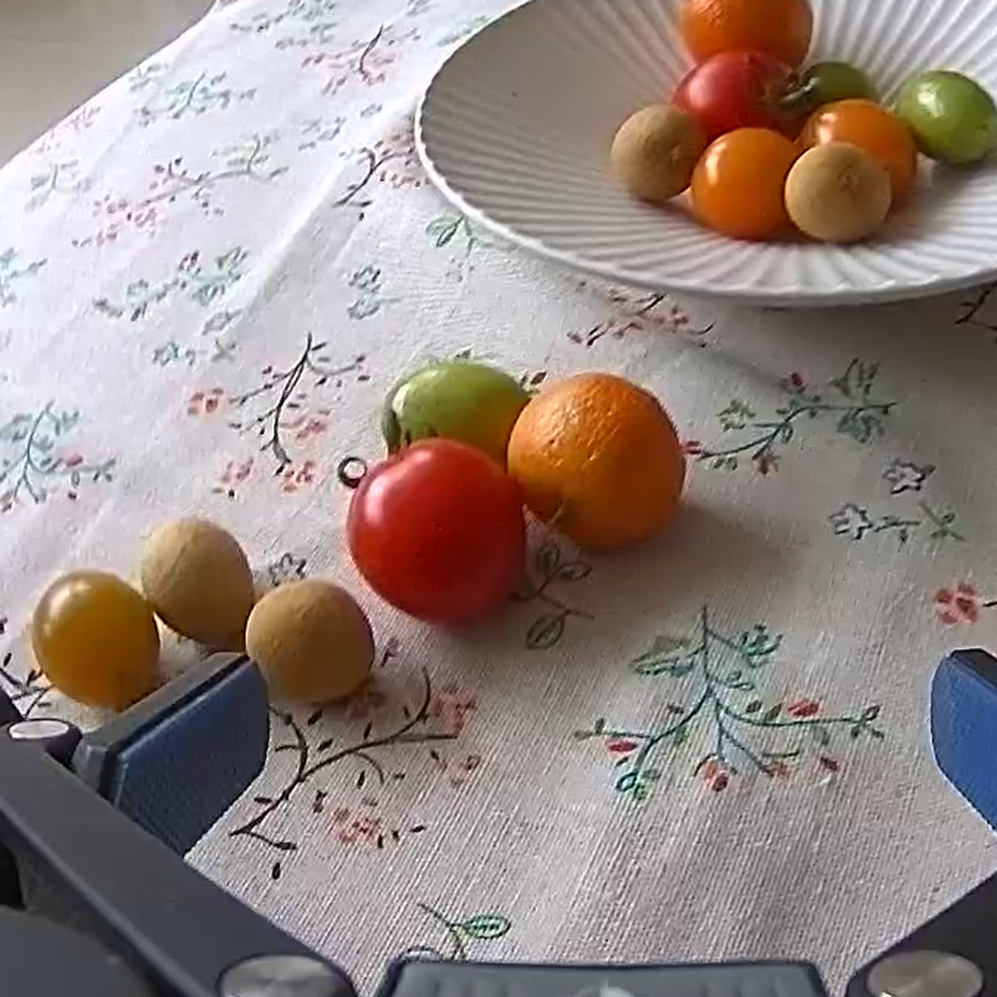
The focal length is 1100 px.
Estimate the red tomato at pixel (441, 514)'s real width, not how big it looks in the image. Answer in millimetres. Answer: roughly 35 millimeters
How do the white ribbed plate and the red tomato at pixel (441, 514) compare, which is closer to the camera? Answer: the red tomato
